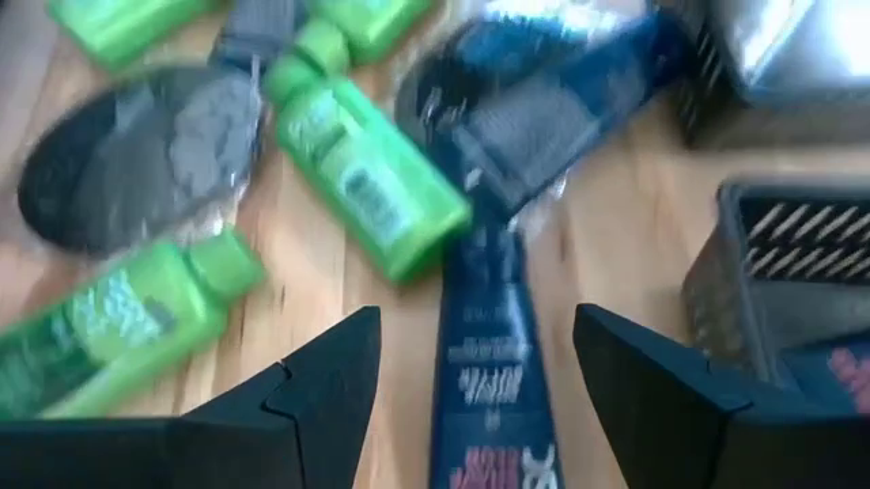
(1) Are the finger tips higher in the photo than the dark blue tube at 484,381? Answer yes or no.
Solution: Yes.
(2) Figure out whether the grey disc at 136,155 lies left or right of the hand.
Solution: Measured against the claw, the grey disc at 136,155 lies left.
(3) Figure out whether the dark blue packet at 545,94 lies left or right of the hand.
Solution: Measured against the claw, the dark blue packet at 545,94 lies right.
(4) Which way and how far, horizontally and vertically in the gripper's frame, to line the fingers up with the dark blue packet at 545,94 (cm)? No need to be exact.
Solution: The sideways and vertical offset from the gripper's axis to the dark blue packet at 545,94 is 3 cm right and 5 cm up.
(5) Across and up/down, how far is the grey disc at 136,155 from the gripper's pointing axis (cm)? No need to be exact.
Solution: To line the gripper up with the grey disc at 136,155 in its own frame, it should move 13 cm left and 3 cm up.
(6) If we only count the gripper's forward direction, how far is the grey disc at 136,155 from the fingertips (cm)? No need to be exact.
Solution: The approach depth from the fingertips to the grey disc at 136,155 is about 8 cm.
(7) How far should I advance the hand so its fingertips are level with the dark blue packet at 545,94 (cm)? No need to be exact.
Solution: Counting only the direction the gripper points, the dark blue packet at 545,94 is ahead of the jaw tips by 8 cm.
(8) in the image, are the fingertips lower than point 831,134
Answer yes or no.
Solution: Yes.
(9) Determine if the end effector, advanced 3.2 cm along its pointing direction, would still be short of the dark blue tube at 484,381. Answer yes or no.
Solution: no
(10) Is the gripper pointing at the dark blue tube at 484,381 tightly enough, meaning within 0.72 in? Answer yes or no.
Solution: no
